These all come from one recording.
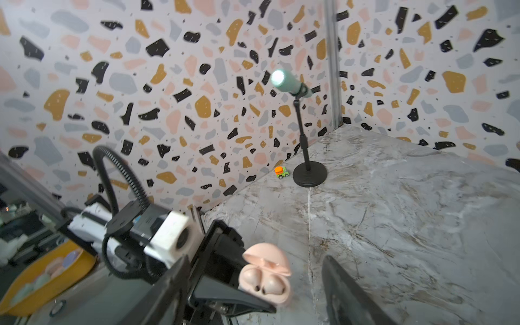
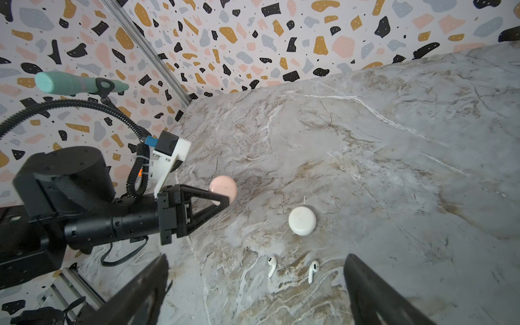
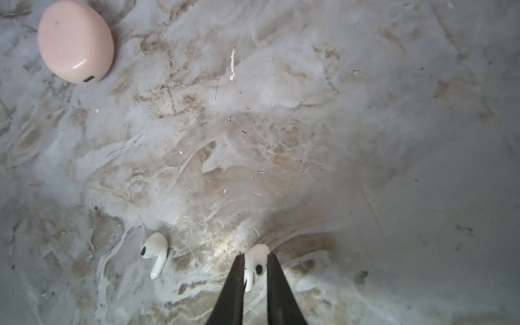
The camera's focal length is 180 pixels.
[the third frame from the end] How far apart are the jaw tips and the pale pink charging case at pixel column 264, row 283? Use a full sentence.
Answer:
The pale pink charging case at pixel column 264, row 283 is located 8.8 cm from the end effector's fingertips.
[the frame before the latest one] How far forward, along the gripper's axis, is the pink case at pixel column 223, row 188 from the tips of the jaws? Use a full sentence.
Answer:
Only counting the approach direction, the pink case at pixel column 223, row 188 is forward of the fingertip plane by 19.9 cm.
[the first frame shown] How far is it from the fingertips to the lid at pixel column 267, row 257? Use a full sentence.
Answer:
From the fingertips, the distance to the lid at pixel column 267, row 257 comes to 7.9 cm.
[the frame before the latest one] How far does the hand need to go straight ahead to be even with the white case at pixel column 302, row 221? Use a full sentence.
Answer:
Along the gripper's pointing direction, the white case at pixel column 302, row 221 lies ahead of the fingertips by 18.5 cm.
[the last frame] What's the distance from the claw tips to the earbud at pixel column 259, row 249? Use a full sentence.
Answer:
The distance from the fingertips to the earbud at pixel column 259, row 249 is 2.2 cm.
